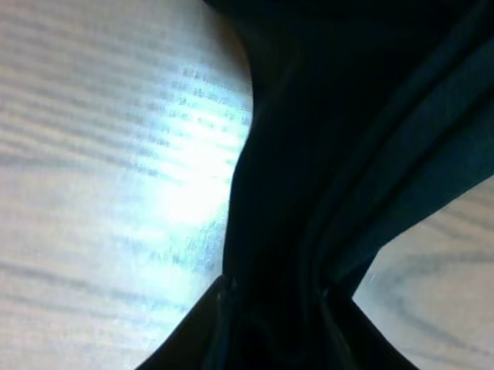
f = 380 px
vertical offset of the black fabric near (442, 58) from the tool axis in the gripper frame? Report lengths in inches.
up 1.7 inches
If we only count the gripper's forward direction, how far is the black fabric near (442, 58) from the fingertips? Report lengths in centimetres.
about 7.7 centimetres
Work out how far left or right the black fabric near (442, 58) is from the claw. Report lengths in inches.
right 2.6 inches
